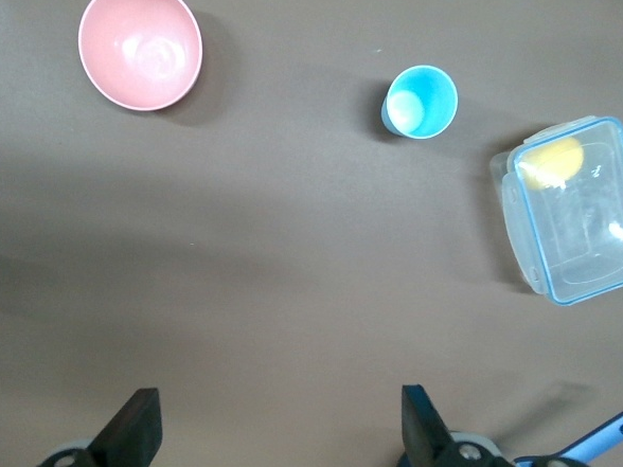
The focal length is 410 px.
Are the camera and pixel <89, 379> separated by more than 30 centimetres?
yes

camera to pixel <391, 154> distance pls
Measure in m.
It's 0.530 metres away.

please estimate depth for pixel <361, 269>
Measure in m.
The depth is 0.551 metres.

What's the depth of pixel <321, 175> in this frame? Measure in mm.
It's 531 millimetres away.

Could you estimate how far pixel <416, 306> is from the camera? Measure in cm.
The depth is 56.2 centimetres.

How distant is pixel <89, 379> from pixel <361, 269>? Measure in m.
Estimated: 0.409 metres.

